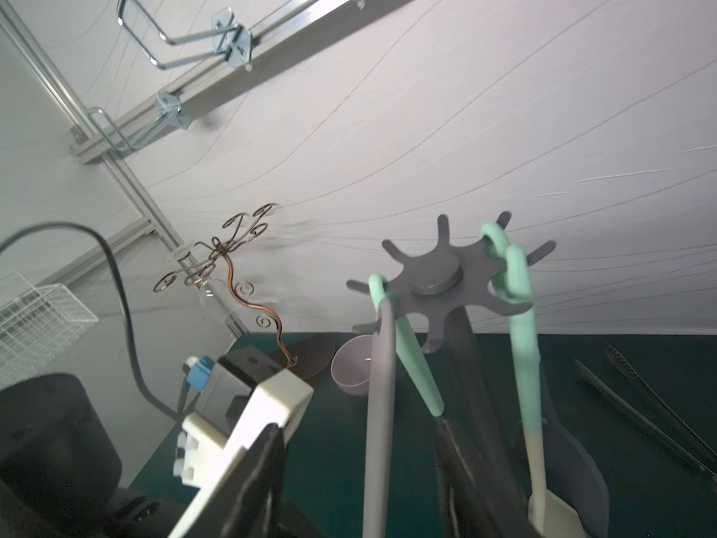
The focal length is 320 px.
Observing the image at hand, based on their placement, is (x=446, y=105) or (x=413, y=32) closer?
(x=413, y=32)

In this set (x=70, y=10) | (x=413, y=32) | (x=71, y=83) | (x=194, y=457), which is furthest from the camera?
(x=71, y=83)

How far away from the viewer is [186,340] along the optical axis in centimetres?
83.0

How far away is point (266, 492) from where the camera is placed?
3.06 inches

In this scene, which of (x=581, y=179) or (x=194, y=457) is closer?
(x=194, y=457)

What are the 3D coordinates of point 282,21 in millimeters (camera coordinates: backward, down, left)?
(-375, -280, 92)

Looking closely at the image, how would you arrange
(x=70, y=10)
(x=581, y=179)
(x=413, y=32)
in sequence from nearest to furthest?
1. (x=413, y=32)
2. (x=581, y=179)
3. (x=70, y=10)

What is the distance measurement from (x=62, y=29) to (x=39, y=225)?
34.0cm

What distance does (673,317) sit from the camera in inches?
19.04

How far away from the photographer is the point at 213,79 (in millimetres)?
448

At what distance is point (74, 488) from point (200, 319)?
761 mm

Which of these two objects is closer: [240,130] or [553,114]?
[553,114]

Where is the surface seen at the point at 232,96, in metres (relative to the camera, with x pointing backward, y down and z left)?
(-0.529, -0.274, 0.214)

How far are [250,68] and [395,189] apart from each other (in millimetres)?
266

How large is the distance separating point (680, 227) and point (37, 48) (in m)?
1.119

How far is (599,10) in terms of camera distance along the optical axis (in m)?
0.325

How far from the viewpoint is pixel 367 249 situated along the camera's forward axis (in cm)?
62.3

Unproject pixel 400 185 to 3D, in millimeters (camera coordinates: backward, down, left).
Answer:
(-518, -129, -70)

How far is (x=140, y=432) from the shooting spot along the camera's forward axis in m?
0.728

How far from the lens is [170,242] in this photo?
2.624ft

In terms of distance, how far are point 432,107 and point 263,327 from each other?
0.705 m

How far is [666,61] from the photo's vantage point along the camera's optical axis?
1.081ft

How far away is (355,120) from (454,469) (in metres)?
0.479
